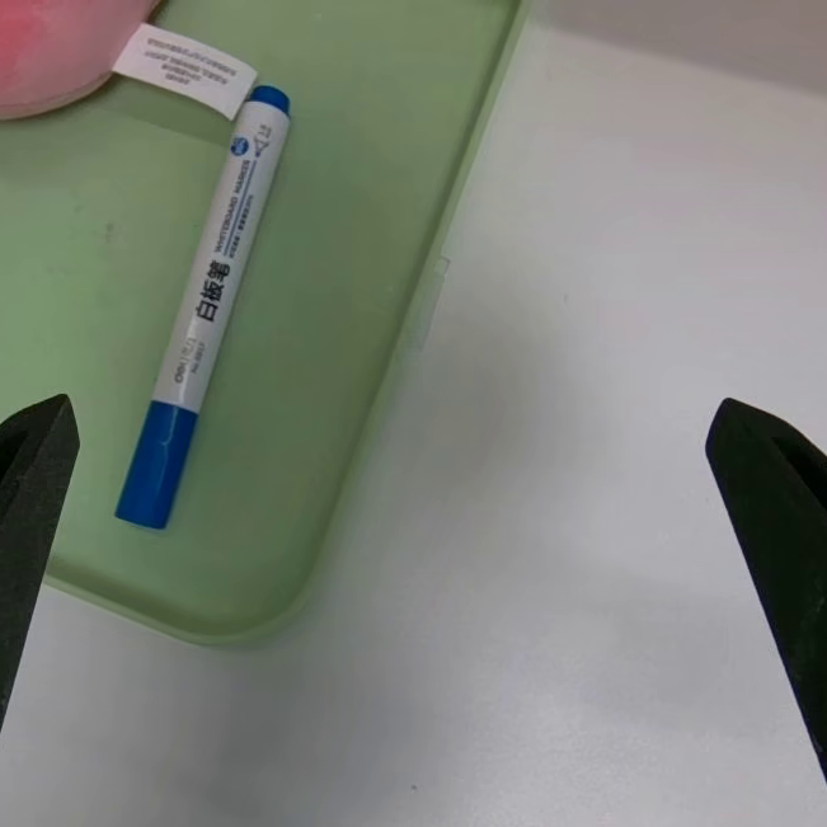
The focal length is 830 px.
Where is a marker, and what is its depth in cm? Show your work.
Location: (263, 118)
Opposite edges: (139, 523), (273, 88)
Apparent size = sqrt((273 - 139)**2 + (523 - 88)**2) = 455 px
Physical size ~ 14.4 cm
Depth = focal length * physical size / apparent size = 830 * 14.4 / 455 = 26.3 cm
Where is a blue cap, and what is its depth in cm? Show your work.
Location: (167, 427)
Opposite edges: (139, 525), (174, 407)
Apparent size = sqrt((174 - 139)**2 + (525 - 407)**2) = 123 px
Physical size ~ 3.8 cm
Depth = focal length * physical size / apparent size = 830 * 3.8 / 123 = 25.6 cm
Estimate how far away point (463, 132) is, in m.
0.268
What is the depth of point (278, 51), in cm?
27.9
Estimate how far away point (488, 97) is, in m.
0.266
